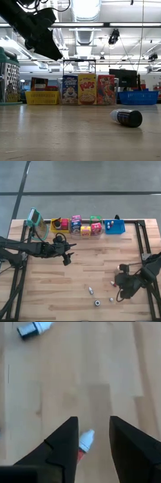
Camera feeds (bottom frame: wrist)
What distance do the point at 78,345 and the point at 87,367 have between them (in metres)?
0.034

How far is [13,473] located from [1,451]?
221 mm

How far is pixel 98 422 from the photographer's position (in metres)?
0.248

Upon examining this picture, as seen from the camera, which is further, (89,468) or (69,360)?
(69,360)

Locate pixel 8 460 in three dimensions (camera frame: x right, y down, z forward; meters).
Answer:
(-0.085, 0.069, 0.235)

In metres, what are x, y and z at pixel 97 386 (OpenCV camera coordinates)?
(0.022, -0.020, 0.256)

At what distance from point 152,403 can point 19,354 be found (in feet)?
0.611

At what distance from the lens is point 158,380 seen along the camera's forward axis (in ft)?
0.859

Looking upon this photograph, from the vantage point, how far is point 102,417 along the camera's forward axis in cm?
25.0

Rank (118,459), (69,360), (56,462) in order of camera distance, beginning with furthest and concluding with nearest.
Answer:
(69,360)
(118,459)
(56,462)

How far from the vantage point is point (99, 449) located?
0.797 feet

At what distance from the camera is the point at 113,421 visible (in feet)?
0.333

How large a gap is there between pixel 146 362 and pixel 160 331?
2.10 inches

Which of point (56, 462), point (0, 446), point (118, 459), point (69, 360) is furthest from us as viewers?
point (69, 360)

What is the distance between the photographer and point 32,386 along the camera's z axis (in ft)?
0.824

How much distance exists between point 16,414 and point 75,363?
10.0cm

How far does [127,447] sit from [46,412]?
177 mm

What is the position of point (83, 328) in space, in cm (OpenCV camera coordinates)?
(0.4, -10.2, 26.9)

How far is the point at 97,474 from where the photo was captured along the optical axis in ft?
0.781

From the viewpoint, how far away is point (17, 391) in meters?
0.249

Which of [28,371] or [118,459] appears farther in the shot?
[28,371]

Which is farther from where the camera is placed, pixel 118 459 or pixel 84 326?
pixel 84 326

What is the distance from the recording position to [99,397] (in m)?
0.254
